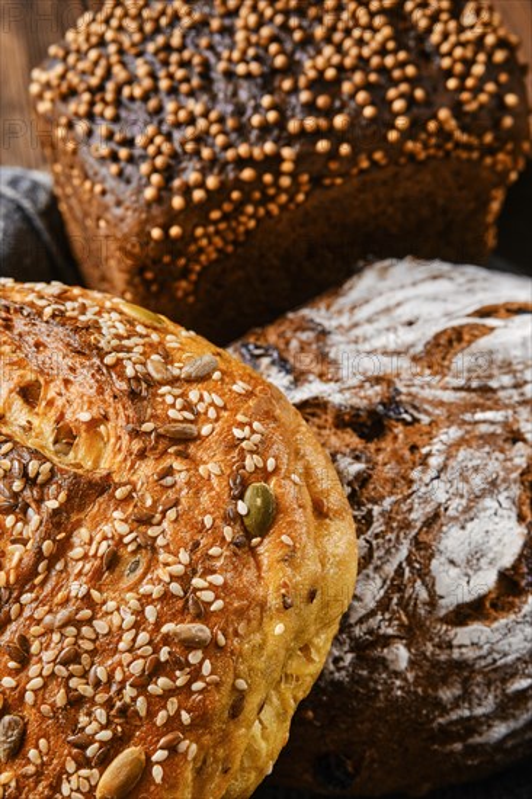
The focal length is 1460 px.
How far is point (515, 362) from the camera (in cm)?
40.0
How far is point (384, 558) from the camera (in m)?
0.372
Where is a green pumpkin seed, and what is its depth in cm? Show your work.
Pixel: (259, 509)
Edges: (258, 536), (260, 483)
Span in pixels = sqrt((260 - 258)^2 + (536 - 483)^2) = 53 px
Physical span: about 1.2 cm
Distance = focal length * physical span / span in pixels = 1460 * 1.2 / 53 = 33.1 cm
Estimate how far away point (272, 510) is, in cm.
32.7
